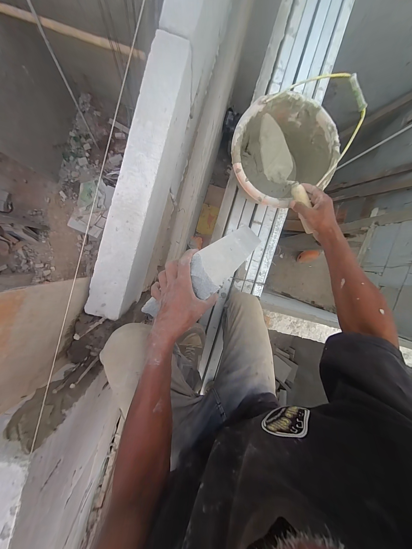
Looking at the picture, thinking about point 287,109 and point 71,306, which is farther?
point 287,109

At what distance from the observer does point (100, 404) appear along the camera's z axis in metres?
0.502

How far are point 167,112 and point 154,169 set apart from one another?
4.71 inches

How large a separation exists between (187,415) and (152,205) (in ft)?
1.520

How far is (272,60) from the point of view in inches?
26.94

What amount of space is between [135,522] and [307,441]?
0.216 meters

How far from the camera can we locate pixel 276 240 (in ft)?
2.420

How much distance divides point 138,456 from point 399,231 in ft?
8.083

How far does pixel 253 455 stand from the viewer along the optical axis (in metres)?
0.233

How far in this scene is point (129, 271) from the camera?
420 mm

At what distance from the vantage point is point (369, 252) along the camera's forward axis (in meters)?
2.040

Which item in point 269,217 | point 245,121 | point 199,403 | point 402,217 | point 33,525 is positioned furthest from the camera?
point 402,217

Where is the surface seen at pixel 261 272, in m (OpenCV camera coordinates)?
(0.212, -0.009, 0.750)

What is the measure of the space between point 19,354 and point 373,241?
268.5 cm

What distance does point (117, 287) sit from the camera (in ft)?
1.376

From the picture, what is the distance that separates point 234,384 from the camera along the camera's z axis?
1.600 ft

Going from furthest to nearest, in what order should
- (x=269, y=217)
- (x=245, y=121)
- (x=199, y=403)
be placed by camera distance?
1. (x=269, y=217)
2. (x=245, y=121)
3. (x=199, y=403)

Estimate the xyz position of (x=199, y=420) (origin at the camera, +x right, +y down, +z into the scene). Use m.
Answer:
(-0.015, 0.316, 0.422)

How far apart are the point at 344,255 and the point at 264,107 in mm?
441

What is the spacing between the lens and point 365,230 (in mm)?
2103

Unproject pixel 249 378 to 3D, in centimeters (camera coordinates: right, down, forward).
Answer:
(11.2, 27.0, 50.8)
